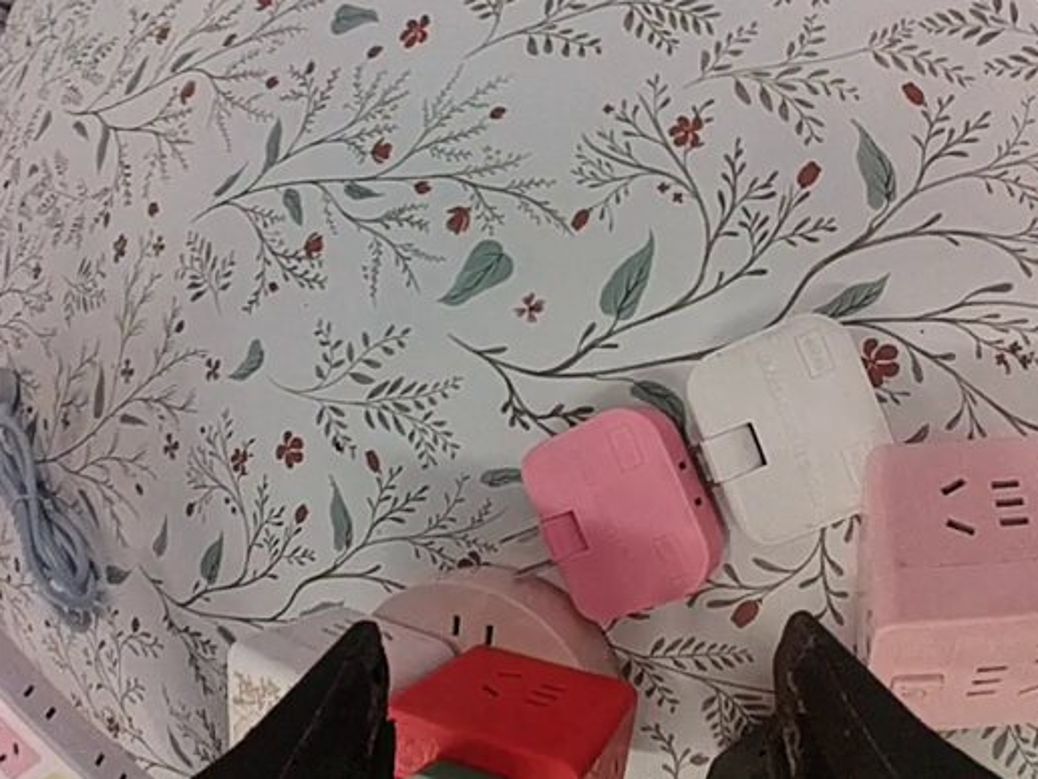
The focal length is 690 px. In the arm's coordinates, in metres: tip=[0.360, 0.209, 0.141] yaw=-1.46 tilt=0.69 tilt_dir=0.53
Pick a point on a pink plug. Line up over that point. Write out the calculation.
Pink plug: at (634, 536)
Spot straight below the gripper: (697, 539)
Gap right in the image ≈ -0.021 m
Gap up in the image ≈ 0.000 m
Image right, in the arm's axes = (cos(yaw), sin(yaw)) = (cos(-1.46), sin(-1.46)) = (0.111, -0.994)
Image up, in the arm's axes = (-sin(yaw), cos(yaw)) = (0.994, 0.111)
Move = gap right · image right + gap up · image up = -0.021 · (0.111, -0.994) + 0.000 · (0.994, 0.111) = (-0.002, 0.021) m
Goal = tip + move = (0.360, 0.209) + (-0.002, 0.021) = (0.358, 0.230) m
Distance to move = √((-0.002)² + 0.021²) = 0.021 m
Lined up already (within 0.02 m)? 0.021 ≥ 0.02, so no
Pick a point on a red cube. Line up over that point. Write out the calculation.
Red cube: at (517, 717)
Spot straight below the gripper: (697, 539)
Gap right in the image ≈ -0.040 m
Gap up in the image ≈ -0.043 m
Image right, in the arm's axes = (cos(yaw), sin(yaw)) = (cos(-1.46), sin(-1.46)) = (0.111, -0.994)
Image up, in the arm's axes = (-sin(yaw), cos(yaw)) = (0.994, 0.111)
Move = gap right · image right + gap up · image up = -0.040 · (0.111, -0.994) + (-0.043) · (0.994, 0.111) = (-0.047, 0.035) m
Goal = tip + move = (0.360, 0.209) + (-0.047, 0.035) = (0.313, 0.244) m
Distance to move = √((-0.047)² + 0.035²) = 0.059 m
Lined up already (within 0.02 m)? 0.059 ≥ 0.02, so no
